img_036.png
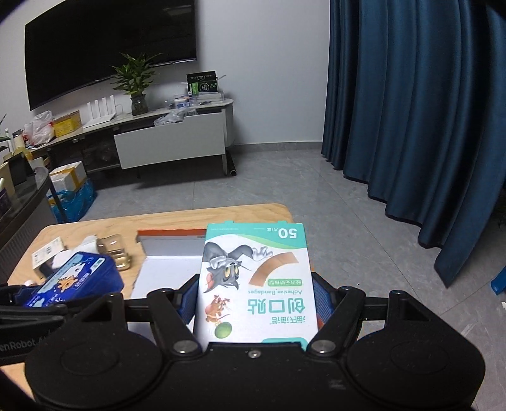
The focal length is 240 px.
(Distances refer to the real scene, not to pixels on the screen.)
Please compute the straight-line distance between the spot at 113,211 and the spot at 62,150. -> 61.1 cm
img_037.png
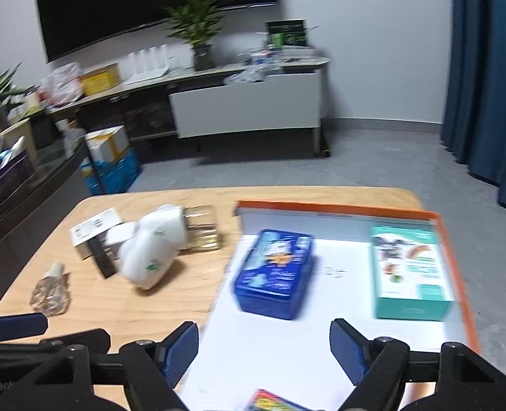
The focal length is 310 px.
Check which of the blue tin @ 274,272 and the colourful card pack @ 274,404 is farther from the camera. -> The blue tin
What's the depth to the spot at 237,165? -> 144.2 cm
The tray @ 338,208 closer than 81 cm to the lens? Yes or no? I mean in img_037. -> Yes
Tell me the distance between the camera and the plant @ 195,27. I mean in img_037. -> 126.6 cm
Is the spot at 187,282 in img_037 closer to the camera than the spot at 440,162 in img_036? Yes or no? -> Yes
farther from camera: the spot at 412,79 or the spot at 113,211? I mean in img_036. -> The spot at 113,211
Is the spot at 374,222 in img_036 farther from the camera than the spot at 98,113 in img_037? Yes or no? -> No
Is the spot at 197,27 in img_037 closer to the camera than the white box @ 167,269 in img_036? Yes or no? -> No
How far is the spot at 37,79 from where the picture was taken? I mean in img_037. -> 164.0 cm
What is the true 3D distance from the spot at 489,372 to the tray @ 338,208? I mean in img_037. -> 27.7 cm
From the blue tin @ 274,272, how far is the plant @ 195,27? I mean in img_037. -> 136.5 cm
